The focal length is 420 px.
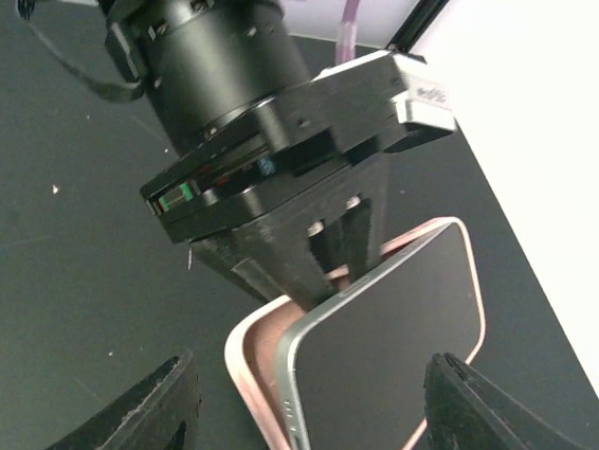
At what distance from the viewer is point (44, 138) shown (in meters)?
0.391

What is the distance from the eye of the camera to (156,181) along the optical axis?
0.158m

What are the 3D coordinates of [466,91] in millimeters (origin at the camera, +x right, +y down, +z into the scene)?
(274, -219, 681)

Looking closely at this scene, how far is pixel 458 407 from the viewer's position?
7.5 centimetres

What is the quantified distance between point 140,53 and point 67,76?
36.4cm

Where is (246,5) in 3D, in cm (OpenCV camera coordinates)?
(-1.7, -6.9, 13.2)

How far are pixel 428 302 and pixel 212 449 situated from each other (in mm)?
242

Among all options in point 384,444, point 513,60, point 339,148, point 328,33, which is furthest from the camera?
point 328,33

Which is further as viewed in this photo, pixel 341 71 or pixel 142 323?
pixel 142 323

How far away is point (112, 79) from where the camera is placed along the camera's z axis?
451mm

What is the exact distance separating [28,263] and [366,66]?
1.083 feet

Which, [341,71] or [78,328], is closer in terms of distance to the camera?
[341,71]

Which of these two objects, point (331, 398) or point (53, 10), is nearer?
point (331, 398)

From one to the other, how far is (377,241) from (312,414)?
0.070m

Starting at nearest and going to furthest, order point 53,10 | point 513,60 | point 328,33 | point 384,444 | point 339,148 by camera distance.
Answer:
point 339,148, point 384,444, point 53,10, point 513,60, point 328,33

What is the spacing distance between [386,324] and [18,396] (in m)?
0.287

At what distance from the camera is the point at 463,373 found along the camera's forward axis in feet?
0.258

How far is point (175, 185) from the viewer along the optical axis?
150mm

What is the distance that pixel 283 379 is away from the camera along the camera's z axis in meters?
0.121

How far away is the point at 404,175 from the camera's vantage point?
1.884 feet

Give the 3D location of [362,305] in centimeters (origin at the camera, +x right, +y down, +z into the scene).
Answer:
(2.2, 2.8, 14.4)

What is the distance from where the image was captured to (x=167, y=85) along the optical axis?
0.134 m

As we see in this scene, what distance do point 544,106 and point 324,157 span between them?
1.873 feet
